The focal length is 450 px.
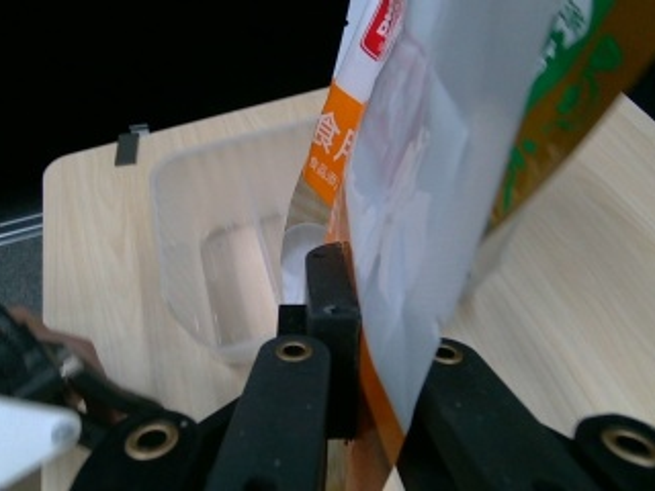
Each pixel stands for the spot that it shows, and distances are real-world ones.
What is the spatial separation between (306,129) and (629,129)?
344 mm

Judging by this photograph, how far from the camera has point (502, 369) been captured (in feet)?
1.09

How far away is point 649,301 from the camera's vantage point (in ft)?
1.19

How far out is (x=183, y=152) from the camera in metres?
0.32

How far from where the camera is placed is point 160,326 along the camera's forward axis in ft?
1.13

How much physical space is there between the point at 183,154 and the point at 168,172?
1.7cm

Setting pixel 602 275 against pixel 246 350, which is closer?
pixel 246 350

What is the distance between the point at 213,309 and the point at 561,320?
10.69 inches

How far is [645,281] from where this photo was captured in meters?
0.37

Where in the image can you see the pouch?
[418,193]

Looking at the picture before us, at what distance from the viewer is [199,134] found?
46.3 centimetres

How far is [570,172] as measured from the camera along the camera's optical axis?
43.5 cm

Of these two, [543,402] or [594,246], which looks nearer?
[543,402]

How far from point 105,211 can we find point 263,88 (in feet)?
2.18

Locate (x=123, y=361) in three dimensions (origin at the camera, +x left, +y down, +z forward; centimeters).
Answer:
(15.6, 8.8, 32.9)

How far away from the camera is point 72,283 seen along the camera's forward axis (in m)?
0.36

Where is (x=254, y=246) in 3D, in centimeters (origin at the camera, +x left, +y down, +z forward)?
(6.4, 0.1, 38.7)

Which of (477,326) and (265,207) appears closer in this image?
(477,326)
